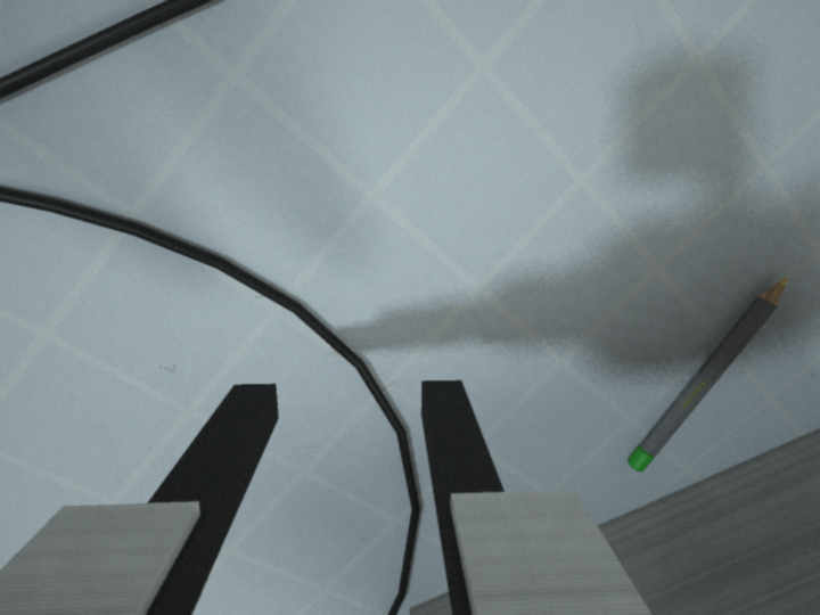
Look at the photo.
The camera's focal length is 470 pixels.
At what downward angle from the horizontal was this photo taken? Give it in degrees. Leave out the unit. 64
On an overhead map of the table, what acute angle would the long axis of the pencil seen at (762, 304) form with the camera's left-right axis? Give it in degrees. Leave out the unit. 62
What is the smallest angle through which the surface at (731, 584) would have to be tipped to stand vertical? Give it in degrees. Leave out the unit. 0
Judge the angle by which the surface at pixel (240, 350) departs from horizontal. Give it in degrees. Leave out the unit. 0
